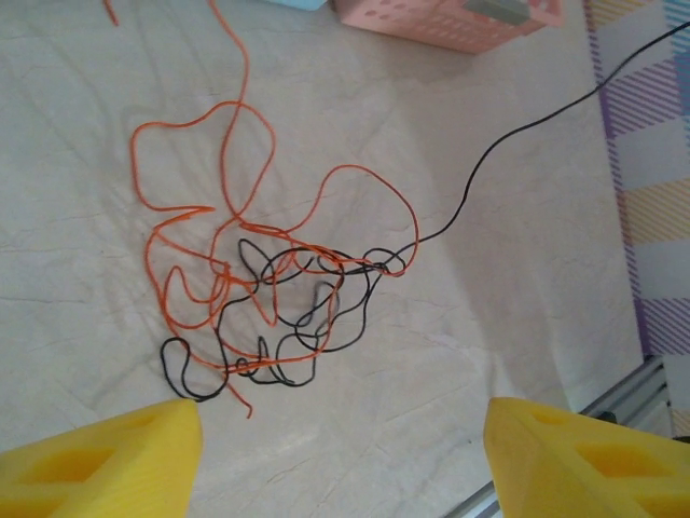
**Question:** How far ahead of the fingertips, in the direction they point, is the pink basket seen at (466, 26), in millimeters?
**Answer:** 335 millimeters

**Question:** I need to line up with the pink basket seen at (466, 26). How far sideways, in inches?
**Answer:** right 4.2 inches

